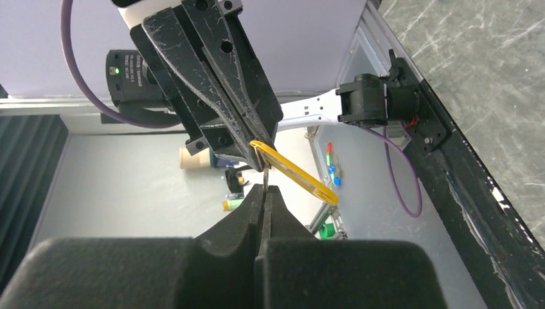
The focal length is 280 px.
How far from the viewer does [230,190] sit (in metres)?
2.902

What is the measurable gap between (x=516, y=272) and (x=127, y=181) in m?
3.210

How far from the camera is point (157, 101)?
0.265 m

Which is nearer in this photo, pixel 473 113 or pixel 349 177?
pixel 473 113

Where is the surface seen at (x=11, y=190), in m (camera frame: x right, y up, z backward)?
(-2.194, -0.311, -2.279)

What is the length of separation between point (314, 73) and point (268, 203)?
2.488 ft

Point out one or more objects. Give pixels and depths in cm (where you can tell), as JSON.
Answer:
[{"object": "keyring", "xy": [264, 178]}, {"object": "yellow key", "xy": [296, 173], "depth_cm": 14.6}]

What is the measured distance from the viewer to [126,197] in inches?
111.86

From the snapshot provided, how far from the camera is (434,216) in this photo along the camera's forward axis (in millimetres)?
493

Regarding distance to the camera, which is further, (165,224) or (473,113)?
(165,224)

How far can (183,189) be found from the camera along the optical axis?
297.4 cm

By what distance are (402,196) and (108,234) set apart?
2840 millimetres

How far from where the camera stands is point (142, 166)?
306.9cm

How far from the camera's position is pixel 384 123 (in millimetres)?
487

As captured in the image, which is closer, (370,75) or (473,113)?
(473,113)

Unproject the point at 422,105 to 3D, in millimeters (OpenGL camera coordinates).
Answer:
(259, 85, -496)

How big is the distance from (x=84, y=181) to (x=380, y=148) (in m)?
3.184

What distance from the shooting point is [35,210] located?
2.506m
